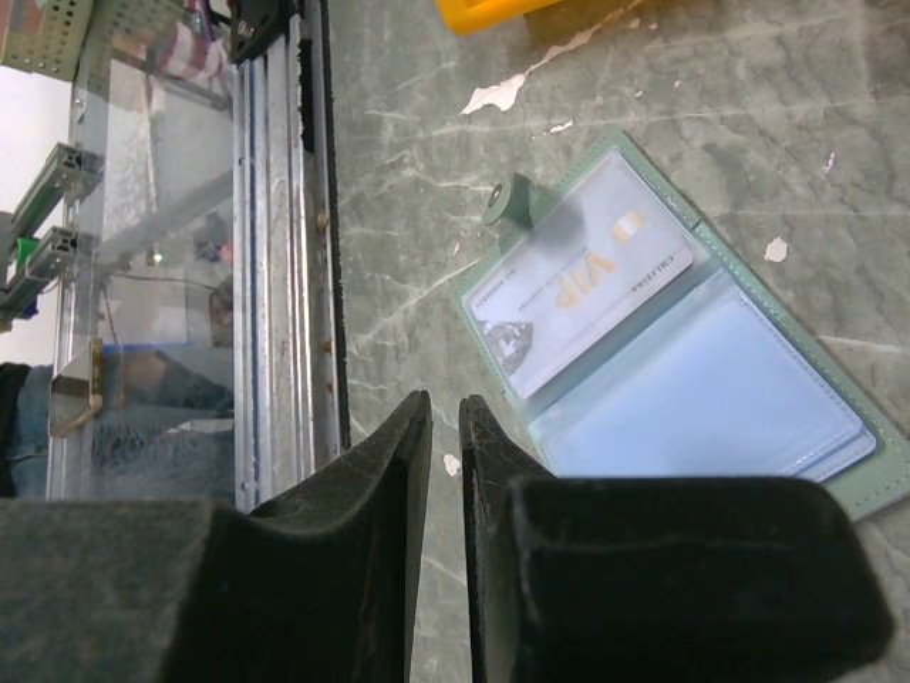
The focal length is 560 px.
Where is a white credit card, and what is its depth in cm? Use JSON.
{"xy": [612, 245], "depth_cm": 21.0}
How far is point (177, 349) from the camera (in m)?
0.48
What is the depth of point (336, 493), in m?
0.08
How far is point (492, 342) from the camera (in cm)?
24.8
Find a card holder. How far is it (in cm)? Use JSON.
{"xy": [708, 394], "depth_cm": 18.7}
